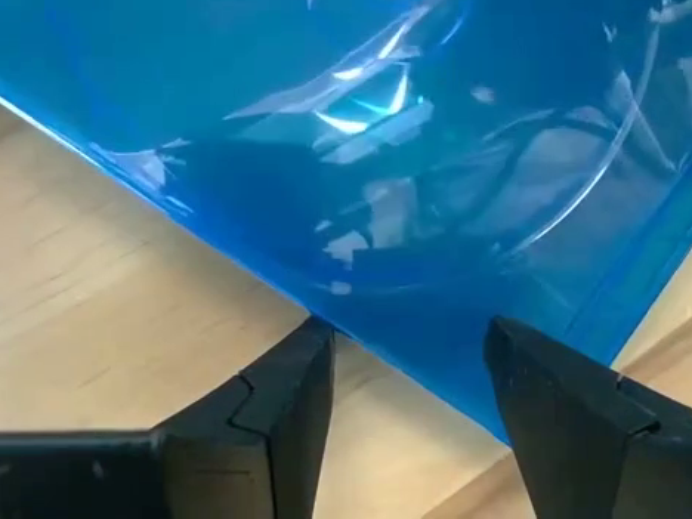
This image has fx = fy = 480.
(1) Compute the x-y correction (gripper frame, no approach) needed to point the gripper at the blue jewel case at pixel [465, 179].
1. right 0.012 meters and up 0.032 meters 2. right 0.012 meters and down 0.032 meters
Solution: 1.
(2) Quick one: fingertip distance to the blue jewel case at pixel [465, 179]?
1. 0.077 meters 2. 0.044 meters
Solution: 2.
